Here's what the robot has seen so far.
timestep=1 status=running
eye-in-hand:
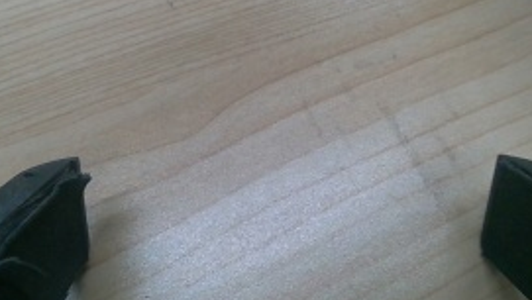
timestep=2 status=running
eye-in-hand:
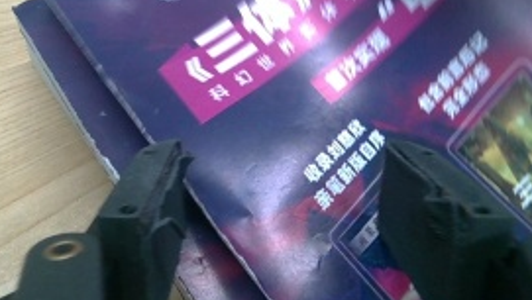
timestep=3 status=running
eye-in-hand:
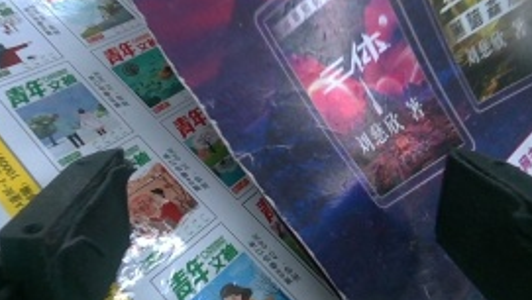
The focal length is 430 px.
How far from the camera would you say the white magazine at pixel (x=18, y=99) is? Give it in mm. Roughly 119 mm from the viewpoint.
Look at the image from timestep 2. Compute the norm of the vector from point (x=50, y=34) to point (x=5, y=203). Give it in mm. ~55 mm
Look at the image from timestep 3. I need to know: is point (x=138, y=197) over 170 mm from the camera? no
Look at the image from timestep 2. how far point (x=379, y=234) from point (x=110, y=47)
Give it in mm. Roughly 86 mm.
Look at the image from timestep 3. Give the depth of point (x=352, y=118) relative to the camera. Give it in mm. Looks like 114 mm.
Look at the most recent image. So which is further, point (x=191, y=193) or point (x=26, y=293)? I'd go with point (x=191, y=193).
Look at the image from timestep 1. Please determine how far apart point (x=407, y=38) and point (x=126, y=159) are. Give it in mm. I get 87 mm.
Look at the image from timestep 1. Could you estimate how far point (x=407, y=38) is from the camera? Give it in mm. Roughly 127 mm from the viewpoint.
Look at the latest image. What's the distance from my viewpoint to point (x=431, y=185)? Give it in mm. It's about 119 mm away.
